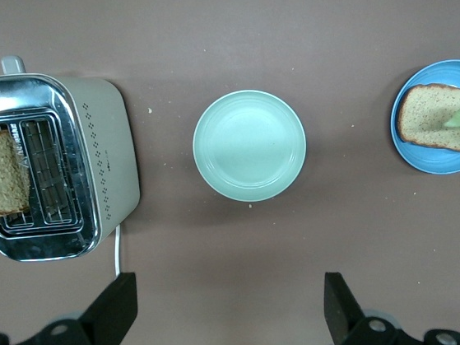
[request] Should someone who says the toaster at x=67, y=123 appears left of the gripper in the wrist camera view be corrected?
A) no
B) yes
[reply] A) no
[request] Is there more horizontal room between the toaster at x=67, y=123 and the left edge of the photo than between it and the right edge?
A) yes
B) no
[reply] B) no
